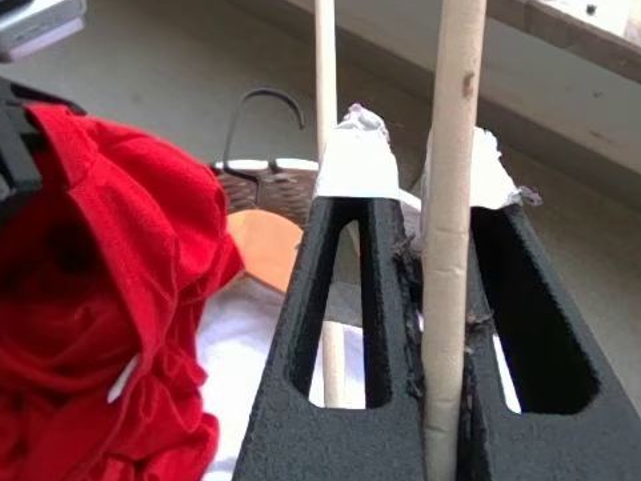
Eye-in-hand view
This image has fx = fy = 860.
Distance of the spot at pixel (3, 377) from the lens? About 45.6 cm.
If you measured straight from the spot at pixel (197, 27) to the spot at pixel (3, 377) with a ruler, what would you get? The distance is about 66.0 cm.
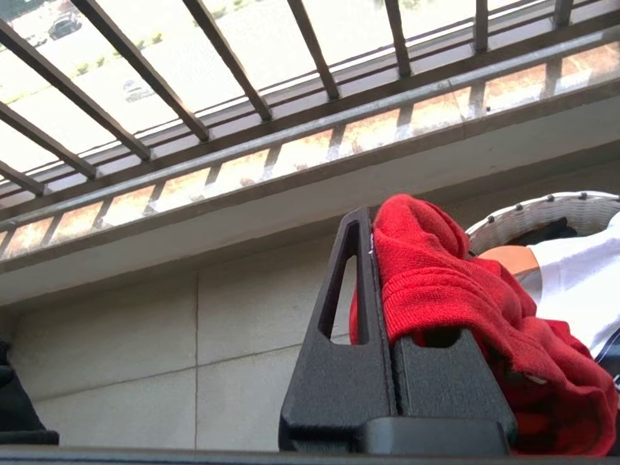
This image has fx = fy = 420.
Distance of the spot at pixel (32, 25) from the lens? About 61.4 cm.
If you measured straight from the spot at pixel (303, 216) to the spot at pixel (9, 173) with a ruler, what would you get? The distance is about 57.0 cm.
